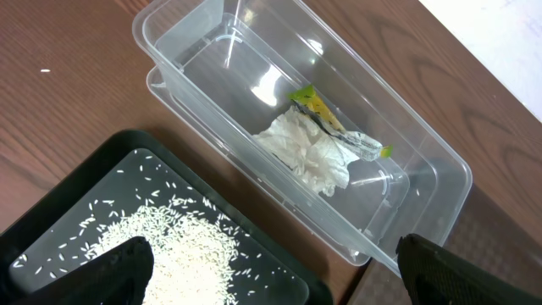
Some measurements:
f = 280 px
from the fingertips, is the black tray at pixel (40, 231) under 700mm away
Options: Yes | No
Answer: Yes
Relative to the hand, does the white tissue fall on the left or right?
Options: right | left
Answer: right
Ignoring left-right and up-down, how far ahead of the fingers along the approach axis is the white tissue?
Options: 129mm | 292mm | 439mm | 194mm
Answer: 194mm
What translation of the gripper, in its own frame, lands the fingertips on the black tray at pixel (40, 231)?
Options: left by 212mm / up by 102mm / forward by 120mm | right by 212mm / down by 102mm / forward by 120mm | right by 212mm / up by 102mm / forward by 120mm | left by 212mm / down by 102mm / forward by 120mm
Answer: left by 212mm / down by 102mm / forward by 120mm
